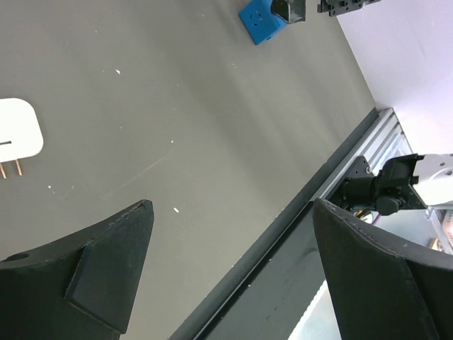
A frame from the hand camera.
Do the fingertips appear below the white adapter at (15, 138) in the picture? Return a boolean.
True
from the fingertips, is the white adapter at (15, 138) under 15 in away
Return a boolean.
True
